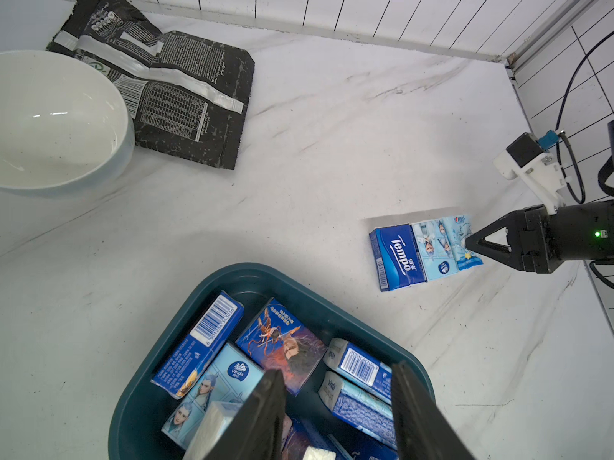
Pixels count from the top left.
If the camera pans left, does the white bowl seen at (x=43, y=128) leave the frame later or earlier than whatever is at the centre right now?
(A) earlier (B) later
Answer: B
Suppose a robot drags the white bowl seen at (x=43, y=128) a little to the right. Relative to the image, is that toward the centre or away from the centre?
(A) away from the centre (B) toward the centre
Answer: B
